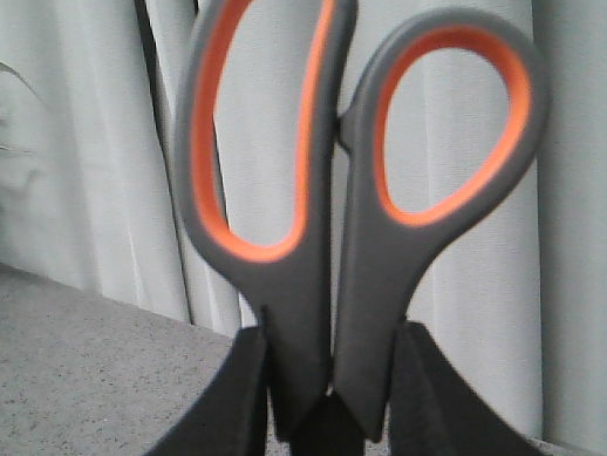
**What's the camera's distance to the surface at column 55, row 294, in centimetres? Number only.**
66.9

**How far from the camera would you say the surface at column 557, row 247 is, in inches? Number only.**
14.2

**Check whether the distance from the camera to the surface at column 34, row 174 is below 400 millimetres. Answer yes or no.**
No.

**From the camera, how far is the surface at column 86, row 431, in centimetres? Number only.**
42.4

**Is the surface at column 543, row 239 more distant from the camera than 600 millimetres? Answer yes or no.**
No.

